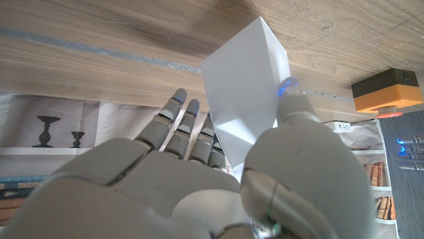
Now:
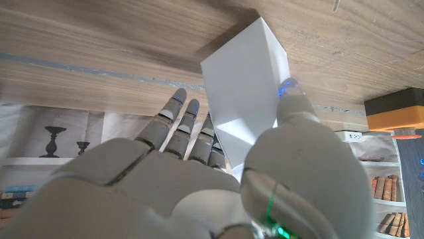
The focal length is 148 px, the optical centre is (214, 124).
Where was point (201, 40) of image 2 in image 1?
[200, 12]
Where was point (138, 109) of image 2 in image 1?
[135, 98]
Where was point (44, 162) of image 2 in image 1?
[37, 153]
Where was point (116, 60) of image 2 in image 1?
[116, 36]
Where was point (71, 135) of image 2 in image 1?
[66, 125]
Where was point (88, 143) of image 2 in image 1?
[83, 133]
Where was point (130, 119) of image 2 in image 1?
[126, 110]
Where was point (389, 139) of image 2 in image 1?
[375, 128]
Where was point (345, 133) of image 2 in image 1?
[335, 123]
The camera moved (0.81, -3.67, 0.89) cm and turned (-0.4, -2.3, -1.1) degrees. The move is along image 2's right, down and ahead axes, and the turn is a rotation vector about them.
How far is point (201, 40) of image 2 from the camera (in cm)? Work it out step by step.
In image 1: (200, 12)
Lens distortion: small, but non-square pixels can throw off triangulation
Depth ≈ 16.6 cm
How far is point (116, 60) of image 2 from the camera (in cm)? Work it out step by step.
In image 1: (116, 36)
Lens distortion: small, but non-square pixels can throw off triangulation
Depth ≈ 20.1 cm
